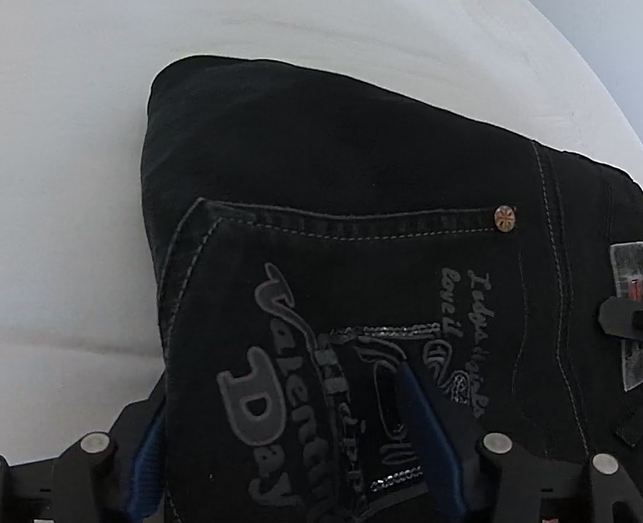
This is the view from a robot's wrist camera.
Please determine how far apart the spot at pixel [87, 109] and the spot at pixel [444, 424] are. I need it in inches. 6.9 inches
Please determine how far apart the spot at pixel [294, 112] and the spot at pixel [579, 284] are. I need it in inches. 5.5 inches
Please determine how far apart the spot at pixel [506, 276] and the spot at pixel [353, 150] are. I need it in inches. 2.9 inches
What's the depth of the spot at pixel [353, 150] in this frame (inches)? 5.1 inches
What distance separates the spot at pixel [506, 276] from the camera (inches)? 5.5 inches
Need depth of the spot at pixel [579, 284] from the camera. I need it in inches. 5.9 inches
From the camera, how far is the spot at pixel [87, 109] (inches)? 5.6 inches
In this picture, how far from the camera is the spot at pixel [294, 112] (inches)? 5.0 inches
